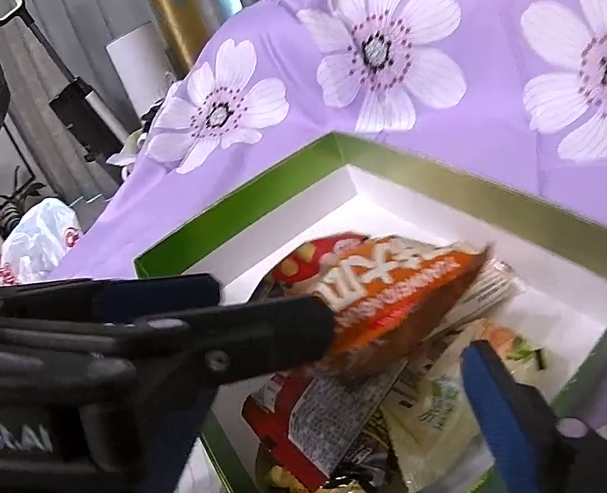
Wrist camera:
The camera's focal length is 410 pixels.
1. The orange snack bag at [397, 299] and the pale packet at [436, 417]: how much farther off is the second one?
31mm.
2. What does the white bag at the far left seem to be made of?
Thin plastic
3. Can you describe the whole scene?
An open green box with a white interior holds a pile of colourful snack packets, and black gripper fingers reach in from the edges of the view. The box sits on a purple cloth with large white flowers. In the background on the left there are a white plastic bag and a grey curtain.
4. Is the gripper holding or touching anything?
It doesn't appear to be holding anything.
5. How far from the camera would you say the red-and-white packet at [318, 411] is?
150mm.
